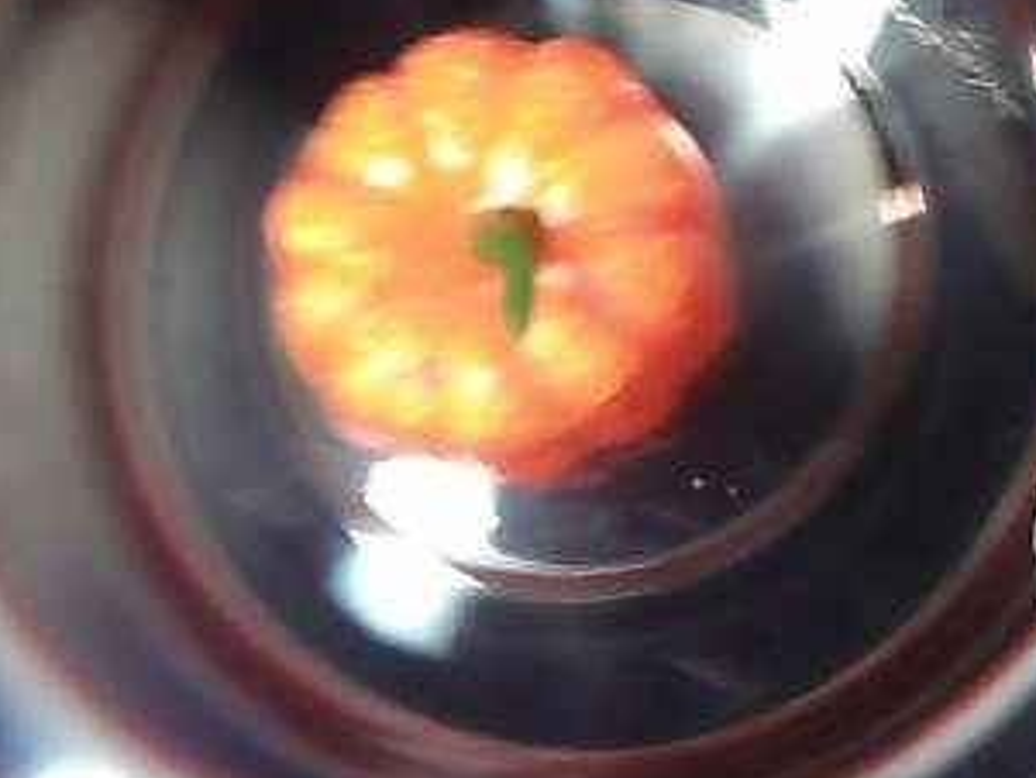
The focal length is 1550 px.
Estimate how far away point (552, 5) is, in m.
0.336
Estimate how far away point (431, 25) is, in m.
0.328
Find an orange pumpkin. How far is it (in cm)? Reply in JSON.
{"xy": [497, 218], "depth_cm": 24.5}
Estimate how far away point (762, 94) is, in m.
0.333
